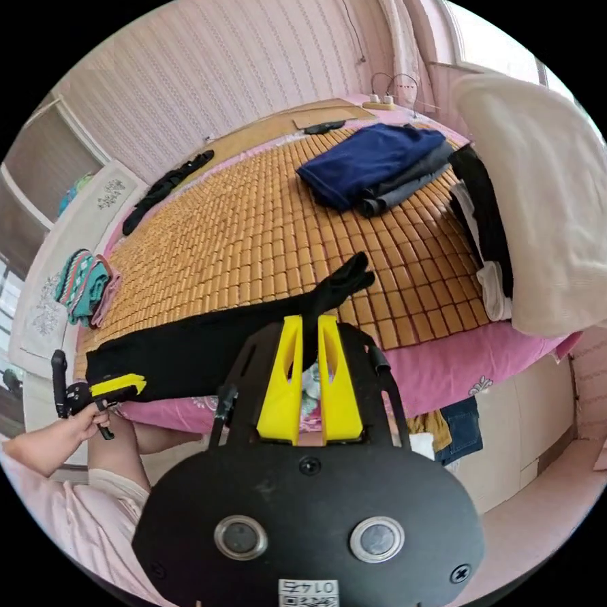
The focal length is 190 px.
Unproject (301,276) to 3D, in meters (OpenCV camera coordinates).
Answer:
(-0.004, -0.045, 0.322)

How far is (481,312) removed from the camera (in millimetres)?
204

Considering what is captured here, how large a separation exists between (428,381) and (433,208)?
326 millimetres

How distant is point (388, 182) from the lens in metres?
0.31

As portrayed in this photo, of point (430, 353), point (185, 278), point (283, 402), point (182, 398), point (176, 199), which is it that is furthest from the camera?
point (176, 199)

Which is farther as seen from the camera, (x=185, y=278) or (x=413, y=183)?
(x=185, y=278)

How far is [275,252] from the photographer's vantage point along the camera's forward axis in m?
0.37

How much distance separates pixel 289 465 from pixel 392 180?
17.02 inches

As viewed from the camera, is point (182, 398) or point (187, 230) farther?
point (187, 230)

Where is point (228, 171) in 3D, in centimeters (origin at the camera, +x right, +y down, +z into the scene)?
(-32.1, -56.5, 67.6)

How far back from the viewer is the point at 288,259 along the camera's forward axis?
1.140 ft

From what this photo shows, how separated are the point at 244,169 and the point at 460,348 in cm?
84.9

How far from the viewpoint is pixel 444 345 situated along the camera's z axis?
210mm

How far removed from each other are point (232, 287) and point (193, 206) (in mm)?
516

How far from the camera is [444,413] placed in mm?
479

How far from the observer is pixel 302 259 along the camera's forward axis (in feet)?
1.11

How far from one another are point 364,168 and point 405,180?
3.42 inches

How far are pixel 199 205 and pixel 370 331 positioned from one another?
28.43 inches

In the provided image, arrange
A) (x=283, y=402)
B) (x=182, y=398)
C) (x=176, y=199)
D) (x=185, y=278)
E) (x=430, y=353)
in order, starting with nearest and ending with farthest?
(x=283, y=402)
(x=430, y=353)
(x=182, y=398)
(x=185, y=278)
(x=176, y=199)

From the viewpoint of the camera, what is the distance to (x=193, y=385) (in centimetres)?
29.0

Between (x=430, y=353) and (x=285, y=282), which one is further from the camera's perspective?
(x=285, y=282)

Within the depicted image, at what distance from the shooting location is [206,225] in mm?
513

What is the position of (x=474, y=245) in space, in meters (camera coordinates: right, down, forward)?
(0.298, -0.109, 0.246)
